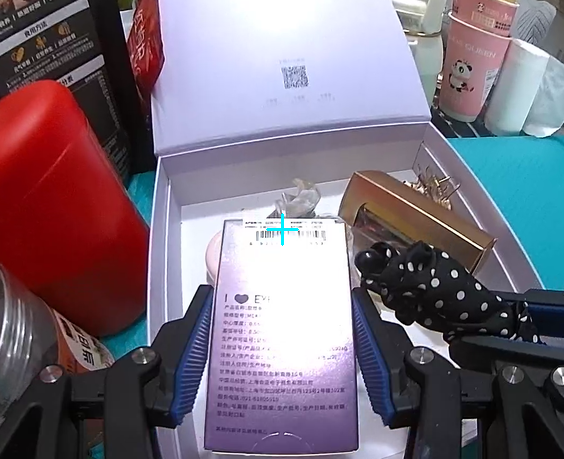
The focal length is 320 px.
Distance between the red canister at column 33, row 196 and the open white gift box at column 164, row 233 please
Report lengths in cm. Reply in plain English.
About 9.9 cm.
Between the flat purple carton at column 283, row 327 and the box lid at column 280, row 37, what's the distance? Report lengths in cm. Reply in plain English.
I'd say 22.2 cm.
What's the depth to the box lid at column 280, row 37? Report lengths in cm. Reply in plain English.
Maybe 22.7 cm.
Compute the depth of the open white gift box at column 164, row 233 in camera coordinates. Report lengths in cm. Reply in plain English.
I'd say 20.4 cm.
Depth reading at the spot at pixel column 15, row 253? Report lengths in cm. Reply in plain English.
I'd estimate 11.4 cm.
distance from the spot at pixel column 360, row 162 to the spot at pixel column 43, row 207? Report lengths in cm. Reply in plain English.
Approximately 23.2 cm.
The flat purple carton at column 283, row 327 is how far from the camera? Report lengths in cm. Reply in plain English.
Depth: 10.7 cm.
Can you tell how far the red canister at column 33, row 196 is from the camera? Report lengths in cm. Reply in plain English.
The depth is 11.2 cm.
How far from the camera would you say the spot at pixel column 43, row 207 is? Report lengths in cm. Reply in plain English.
It's 11.8 cm away.
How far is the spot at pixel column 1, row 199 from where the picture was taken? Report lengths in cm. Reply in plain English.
The depth is 9.9 cm.
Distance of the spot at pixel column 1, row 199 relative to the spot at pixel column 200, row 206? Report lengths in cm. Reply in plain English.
Somewhere around 16.8 cm.
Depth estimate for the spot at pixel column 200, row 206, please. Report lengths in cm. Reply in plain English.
That's 25.9 cm.
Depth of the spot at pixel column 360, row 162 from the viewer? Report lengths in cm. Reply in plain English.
That's 26.2 cm.
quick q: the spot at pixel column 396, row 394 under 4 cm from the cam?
No.
